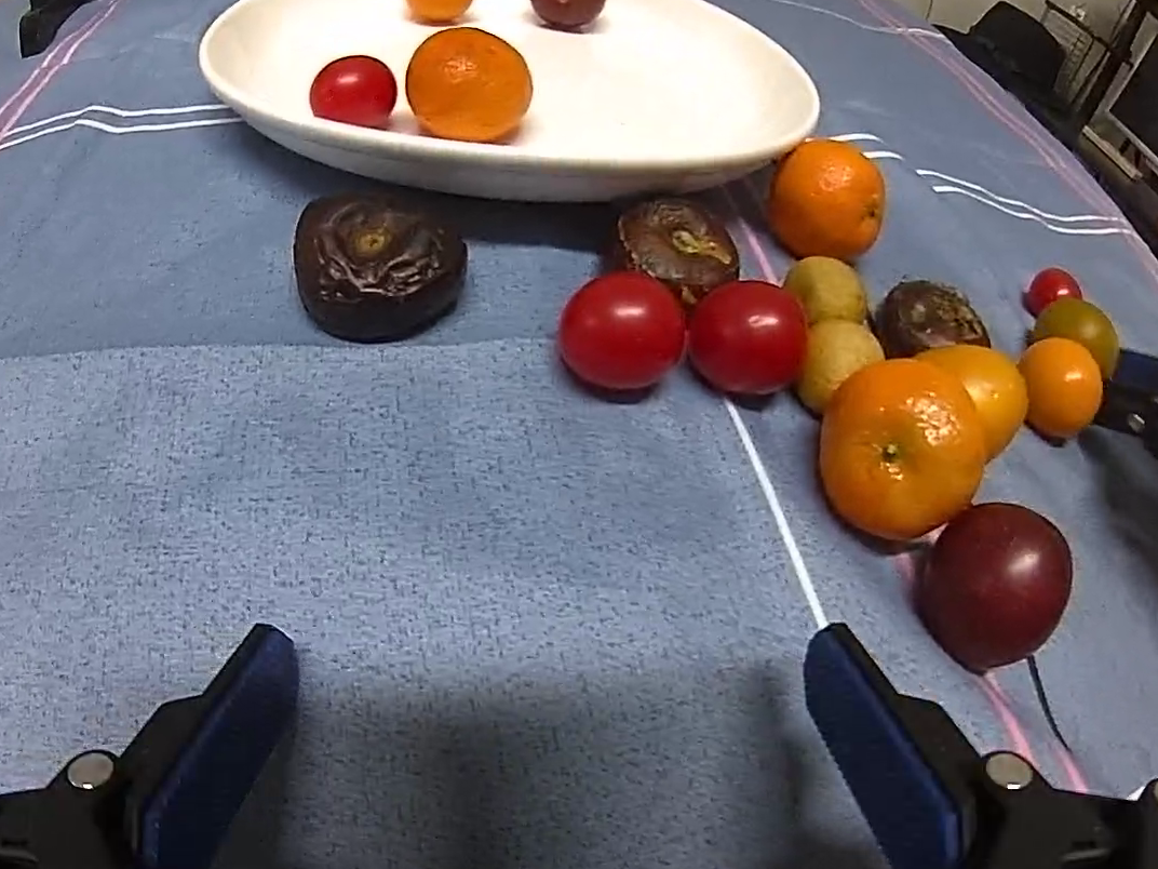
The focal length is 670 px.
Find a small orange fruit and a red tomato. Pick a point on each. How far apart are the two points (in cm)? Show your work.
Small orange fruit: pixel (465, 85), depth ~ 19.1 cm
Red tomato: pixel (621, 324), depth ~ 15.1 cm
Difference across the image ~ 10.0 cm
Depth difference = 19.1 - 15.1 = 4.0 cm
Straight-line distance = sqrt(difference across the image**2 + depth difference**2) = sqrt(10.0**2 + 4.0**2) = 10.8 cm
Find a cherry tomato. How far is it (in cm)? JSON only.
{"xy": [351, 90], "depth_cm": 18.6}
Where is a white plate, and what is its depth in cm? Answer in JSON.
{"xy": [669, 95], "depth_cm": 26.5}
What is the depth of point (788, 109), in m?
0.231
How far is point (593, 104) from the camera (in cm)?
24.8
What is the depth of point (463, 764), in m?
0.110
